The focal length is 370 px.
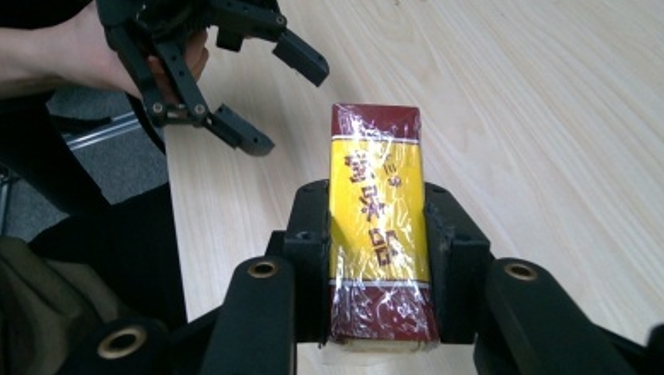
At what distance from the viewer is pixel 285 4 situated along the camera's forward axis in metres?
0.412

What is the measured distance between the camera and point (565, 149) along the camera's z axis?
0.278m

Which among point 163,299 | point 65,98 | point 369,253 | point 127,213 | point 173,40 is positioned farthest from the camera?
point 65,98

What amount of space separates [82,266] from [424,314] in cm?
39.9

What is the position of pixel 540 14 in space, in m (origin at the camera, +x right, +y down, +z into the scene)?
(0.197, -0.164, 0.346)

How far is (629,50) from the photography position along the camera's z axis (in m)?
0.311

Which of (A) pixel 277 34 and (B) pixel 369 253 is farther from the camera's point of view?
(A) pixel 277 34

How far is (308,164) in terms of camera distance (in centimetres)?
30.7

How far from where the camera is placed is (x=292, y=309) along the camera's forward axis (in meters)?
0.061

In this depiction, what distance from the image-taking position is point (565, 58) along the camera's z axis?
0.317 metres

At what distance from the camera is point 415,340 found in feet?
0.252

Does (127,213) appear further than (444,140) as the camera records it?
Yes

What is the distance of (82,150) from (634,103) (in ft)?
4.698

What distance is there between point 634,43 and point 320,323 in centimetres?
38.3

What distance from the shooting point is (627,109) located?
286 mm

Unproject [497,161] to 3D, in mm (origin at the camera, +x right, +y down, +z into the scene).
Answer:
(127, -20, 283)

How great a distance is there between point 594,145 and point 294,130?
9.31 inches

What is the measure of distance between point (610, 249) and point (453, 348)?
123 millimetres

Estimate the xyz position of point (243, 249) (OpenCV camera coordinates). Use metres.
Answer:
(-0.067, 0.047, 0.279)

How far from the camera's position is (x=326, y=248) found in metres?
0.080

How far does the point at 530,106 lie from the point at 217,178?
10.44 inches

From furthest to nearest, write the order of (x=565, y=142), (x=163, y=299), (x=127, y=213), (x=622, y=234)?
(x=127, y=213)
(x=163, y=299)
(x=565, y=142)
(x=622, y=234)

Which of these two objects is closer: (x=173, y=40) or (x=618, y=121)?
(x=173, y=40)
